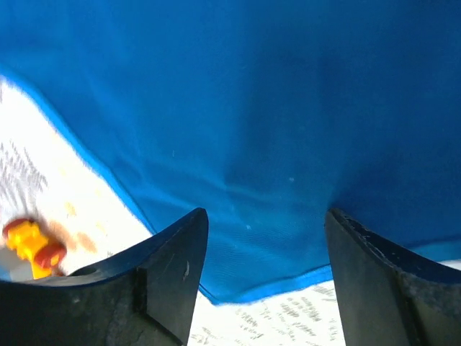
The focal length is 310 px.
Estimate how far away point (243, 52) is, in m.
0.134
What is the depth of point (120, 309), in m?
0.063
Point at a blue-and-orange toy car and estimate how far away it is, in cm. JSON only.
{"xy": [39, 249], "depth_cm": 31.1}
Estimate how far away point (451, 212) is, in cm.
12.5
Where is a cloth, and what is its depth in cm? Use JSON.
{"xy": [266, 112], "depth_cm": 14.3}
